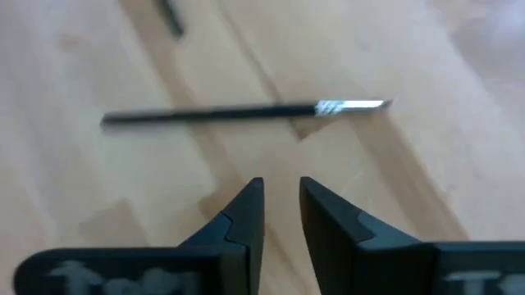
Q1. Quick check: fingertips to the silver-ferruled brush at pixel <245, 112>, along the approach axis, how far? Measure in centimetres. Don't use digits.
A1. Three centimetres.

Q2. How far left or right of the fingertips is the silver-ferruled brush at pixel <245, 112>? Measure in centimetres. Don't use digits.
A2. Left by two centimetres.

